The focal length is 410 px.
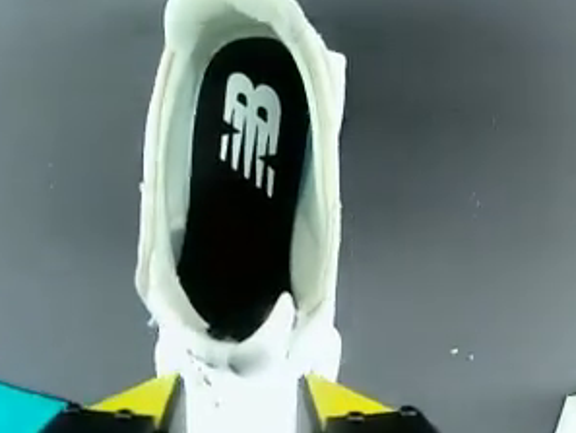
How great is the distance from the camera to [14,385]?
0.937ft

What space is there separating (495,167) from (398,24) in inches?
4.20

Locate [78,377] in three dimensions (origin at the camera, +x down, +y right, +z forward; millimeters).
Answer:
(129, -164, 276)

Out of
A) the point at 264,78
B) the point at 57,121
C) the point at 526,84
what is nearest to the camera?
the point at 264,78

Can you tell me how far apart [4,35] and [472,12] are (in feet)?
1.113

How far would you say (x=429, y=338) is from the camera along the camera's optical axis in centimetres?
25.2

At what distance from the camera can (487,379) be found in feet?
0.834

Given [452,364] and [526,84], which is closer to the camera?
[526,84]

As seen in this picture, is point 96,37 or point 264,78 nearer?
point 264,78

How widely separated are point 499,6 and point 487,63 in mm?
44

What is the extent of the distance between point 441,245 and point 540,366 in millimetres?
133

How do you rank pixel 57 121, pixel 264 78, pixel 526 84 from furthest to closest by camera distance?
pixel 57 121 > pixel 526 84 > pixel 264 78

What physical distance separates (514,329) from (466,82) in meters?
0.168

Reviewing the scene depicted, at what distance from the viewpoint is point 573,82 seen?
0.221 meters

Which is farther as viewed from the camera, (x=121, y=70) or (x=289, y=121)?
(x=121, y=70)

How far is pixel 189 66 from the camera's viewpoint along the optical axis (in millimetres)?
167

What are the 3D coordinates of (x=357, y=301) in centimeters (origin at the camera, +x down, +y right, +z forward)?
(5.3, 4.5, 25.2)

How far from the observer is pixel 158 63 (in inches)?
9.36

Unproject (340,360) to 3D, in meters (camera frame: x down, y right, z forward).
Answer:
(0.094, 0.036, 0.257)

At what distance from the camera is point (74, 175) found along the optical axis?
25.2cm

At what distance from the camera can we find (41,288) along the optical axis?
0.876 ft

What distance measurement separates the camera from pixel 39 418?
0.249 metres

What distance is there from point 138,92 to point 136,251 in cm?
10.5
